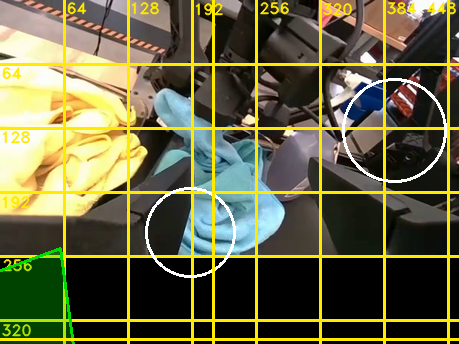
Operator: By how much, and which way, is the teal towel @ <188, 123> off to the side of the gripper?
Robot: Something like 6.3cm to the left.
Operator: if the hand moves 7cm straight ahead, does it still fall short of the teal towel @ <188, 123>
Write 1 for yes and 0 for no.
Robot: 1
